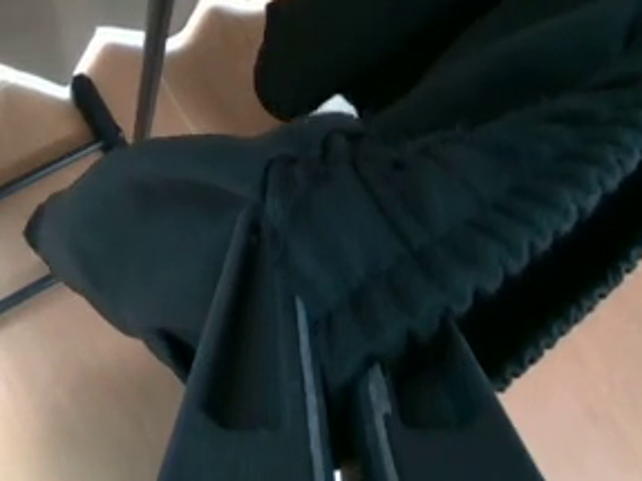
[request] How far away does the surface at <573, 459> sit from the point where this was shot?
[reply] Roughly 1.36 meters.
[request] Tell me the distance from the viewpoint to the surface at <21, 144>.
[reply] Roughly 1.20 meters.
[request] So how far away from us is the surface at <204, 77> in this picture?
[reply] Roughly 1.31 meters.
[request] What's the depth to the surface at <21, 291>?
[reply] Roughly 1.13 meters.
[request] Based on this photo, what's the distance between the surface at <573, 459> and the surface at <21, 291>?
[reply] Roughly 1.01 meters.
